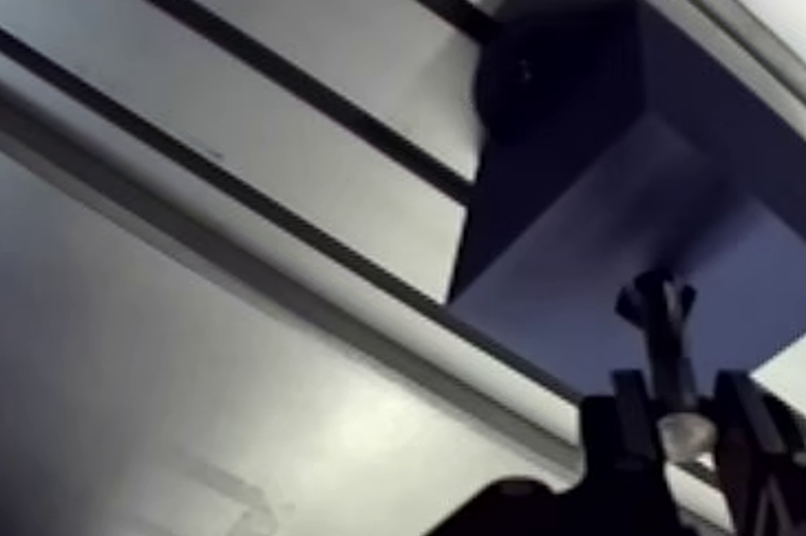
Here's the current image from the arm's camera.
the blue block at pixel (641, 164)_width ... 109 millimeters
line length the bolt at pixel (659, 323) to the blue block at pixel (641, 164) ... 35 millimeters
the bolt at pixel (659, 323) observed depth ... 187 millimeters
lens-to-blue block at pixel (641, 164) distance ... 179 millimeters
